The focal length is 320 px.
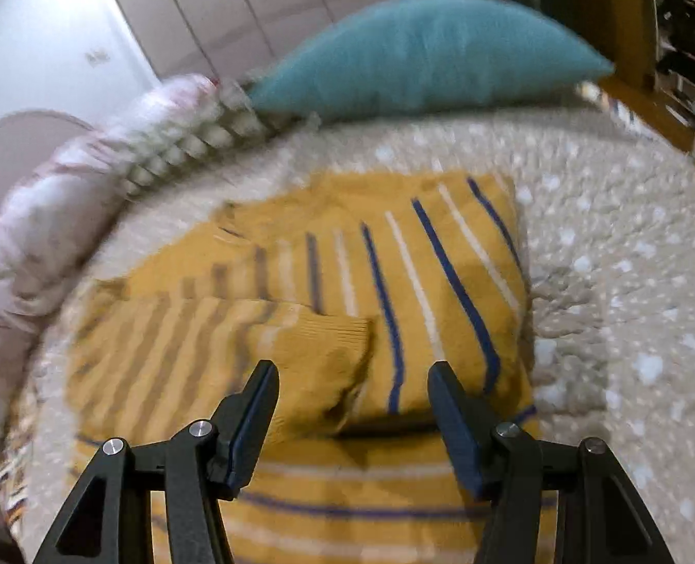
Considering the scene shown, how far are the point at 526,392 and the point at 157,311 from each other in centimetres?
27.0

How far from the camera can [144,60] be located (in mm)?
1401

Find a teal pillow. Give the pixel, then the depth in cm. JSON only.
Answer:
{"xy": [425, 52], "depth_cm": 26.4}

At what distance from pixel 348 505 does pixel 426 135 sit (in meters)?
0.309

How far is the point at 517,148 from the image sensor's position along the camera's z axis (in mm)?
234

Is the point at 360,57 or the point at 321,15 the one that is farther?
the point at 321,15

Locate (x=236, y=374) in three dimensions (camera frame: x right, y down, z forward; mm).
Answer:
(-62, 51, 165)

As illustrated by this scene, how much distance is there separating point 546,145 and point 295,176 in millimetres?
264

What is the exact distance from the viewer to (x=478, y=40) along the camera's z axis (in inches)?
9.32

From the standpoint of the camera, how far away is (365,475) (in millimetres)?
127

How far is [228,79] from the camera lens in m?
1.664

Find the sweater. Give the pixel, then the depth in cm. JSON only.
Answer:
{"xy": [410, 279], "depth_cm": 17.3}

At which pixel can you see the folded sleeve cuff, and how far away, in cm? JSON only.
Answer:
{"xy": [327, 356], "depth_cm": 15.0}

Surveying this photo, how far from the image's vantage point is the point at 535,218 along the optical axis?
0.639 feet

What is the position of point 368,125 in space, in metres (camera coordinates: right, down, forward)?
(0.025, -0.189, 0.349)

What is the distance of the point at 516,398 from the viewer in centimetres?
12.1

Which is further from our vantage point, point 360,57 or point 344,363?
point 360,57

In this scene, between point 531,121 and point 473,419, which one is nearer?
point 473,419

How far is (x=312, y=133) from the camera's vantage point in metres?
0.405

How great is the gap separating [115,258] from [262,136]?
0.313 meters
